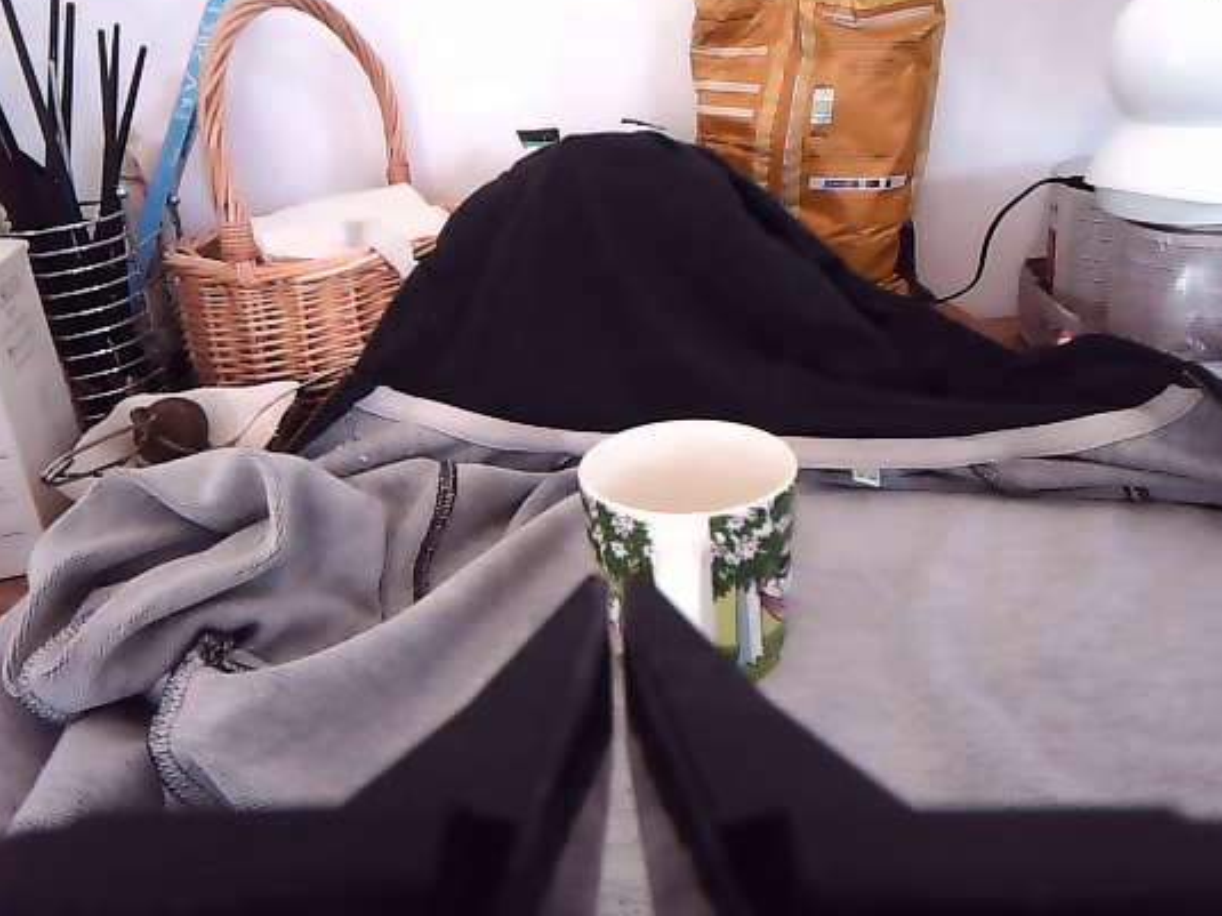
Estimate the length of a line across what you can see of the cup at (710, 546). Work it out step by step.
Physical size ~ 7.1 cm
Endpoints: (591, 535), (789, 554)
Apparent size = sqrt((789 - 591)**2 + (554 - 535)**2) = 199 px
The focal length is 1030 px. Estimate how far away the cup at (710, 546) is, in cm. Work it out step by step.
Distance from the camera = focal length * physical size / apparent size = 1030 * 7.1 / 199 = 36.7 cm
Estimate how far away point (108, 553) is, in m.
0.400
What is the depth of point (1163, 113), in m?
0.526
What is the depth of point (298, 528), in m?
0.408
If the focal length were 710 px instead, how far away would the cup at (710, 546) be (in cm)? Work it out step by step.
Distance from the camera = focal length * physical size / apparent size = 710 * 7.1 / 199 = 25.3 cm
